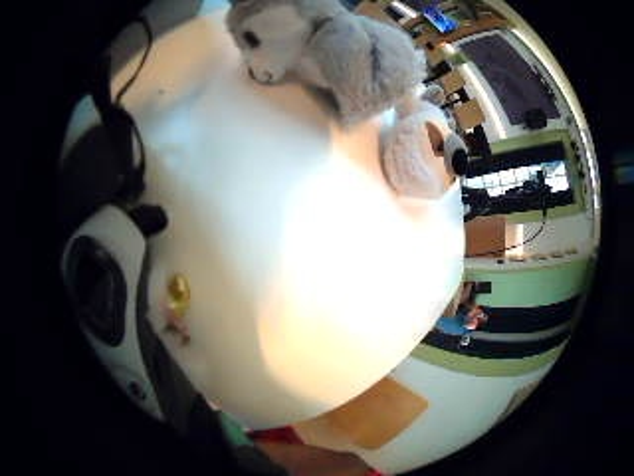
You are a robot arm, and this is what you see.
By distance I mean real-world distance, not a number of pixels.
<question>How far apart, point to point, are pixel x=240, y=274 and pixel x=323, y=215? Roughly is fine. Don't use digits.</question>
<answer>seven centimetres</answer>
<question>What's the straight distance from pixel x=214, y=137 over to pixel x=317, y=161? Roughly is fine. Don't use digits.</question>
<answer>eight centimetres</answer>
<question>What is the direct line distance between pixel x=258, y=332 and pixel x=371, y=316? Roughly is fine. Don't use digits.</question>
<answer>thirteen centimetres</answer>
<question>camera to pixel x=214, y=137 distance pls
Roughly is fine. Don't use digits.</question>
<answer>eight centimetres</answer>
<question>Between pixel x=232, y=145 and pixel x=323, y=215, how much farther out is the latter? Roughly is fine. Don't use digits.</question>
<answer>four centimetres</answer>
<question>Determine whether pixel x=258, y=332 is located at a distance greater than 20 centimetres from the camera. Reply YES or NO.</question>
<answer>NO</answer>
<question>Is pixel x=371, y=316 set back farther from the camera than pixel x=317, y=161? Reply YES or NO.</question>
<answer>YES</answer>
